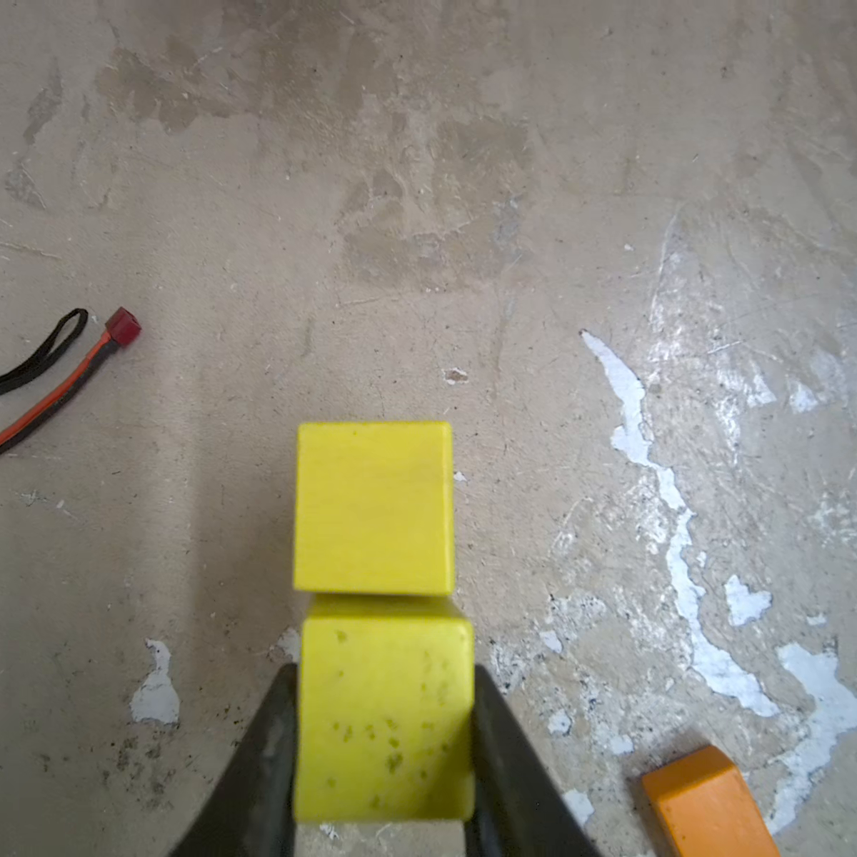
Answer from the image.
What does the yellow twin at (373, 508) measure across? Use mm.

29mm

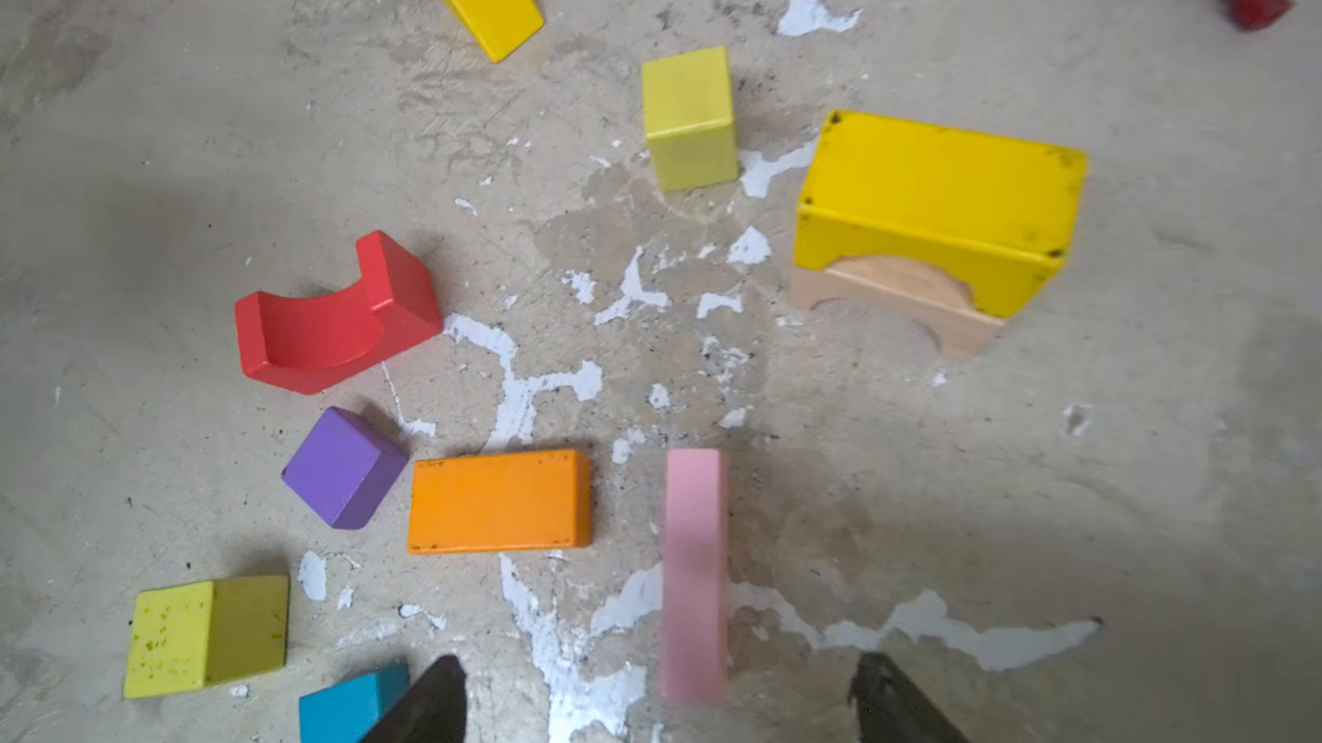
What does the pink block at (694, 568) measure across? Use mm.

17mm

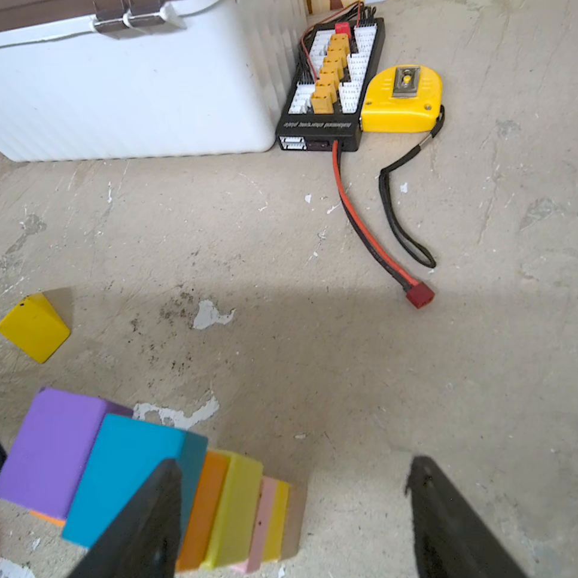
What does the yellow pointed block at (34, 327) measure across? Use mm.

42mm

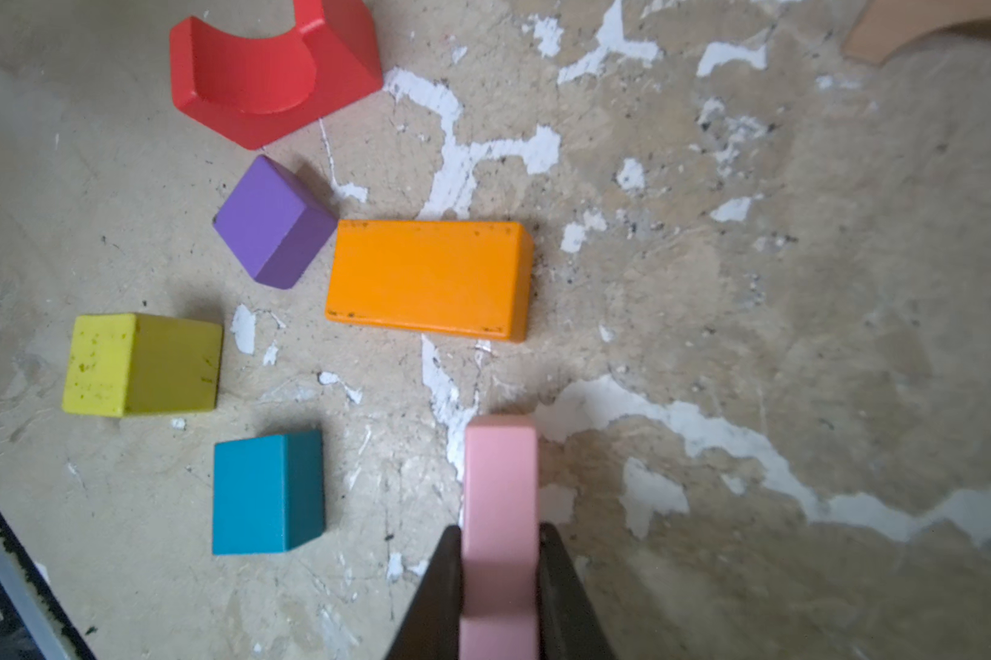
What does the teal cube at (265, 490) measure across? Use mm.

32mm

